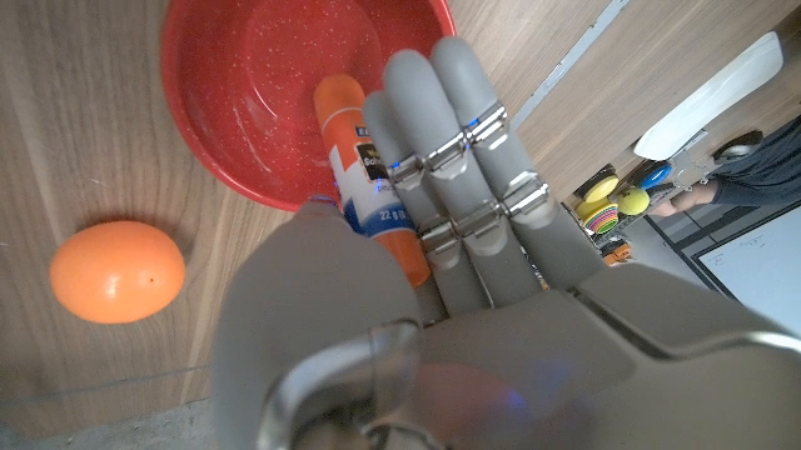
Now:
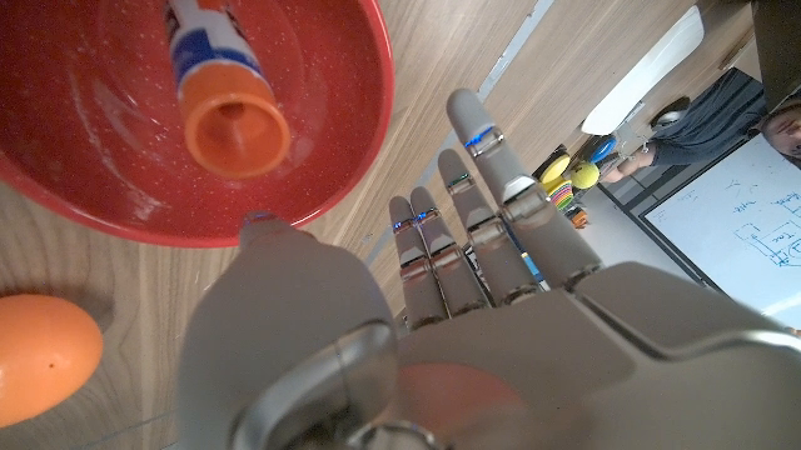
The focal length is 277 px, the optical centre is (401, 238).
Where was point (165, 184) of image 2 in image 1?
[260, 141]
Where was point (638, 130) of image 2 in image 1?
[699, 161]
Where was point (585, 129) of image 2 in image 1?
[637, 151]
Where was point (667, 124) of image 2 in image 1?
[734, 157]
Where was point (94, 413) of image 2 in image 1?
[155, 348]
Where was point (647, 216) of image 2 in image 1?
[702, 258]
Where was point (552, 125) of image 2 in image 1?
[602, 141]
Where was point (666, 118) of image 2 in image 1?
[733, 151]
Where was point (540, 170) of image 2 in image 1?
[583, 188]
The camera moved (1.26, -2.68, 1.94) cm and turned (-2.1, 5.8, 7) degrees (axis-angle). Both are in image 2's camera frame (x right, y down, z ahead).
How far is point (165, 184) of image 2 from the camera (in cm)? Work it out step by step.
Same point in image 1: (260, 141)
Lens distortion: small
With the camera's turn undone = (260, 141) rotated by (2.1, -5.8, -7) degrees = (208, 144)
Shift in x = 208 - 165 = 43 px
Pixels from centre = 208 - 401 = -193 px
Depth = (focal length * move right - pixels from centre * move ahead) / shift = (277 * 1.26 - (-193) * 1.94) / 43 = (349.02 - (-374.42)) / 43 = 723.44 / 43 = 16.8 cm
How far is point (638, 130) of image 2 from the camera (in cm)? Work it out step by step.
Same point in image 1: (699, 161)
Lens distortion: small, but non-square pixels can throw off triangulation
Estimated depth: about 81.8 cm
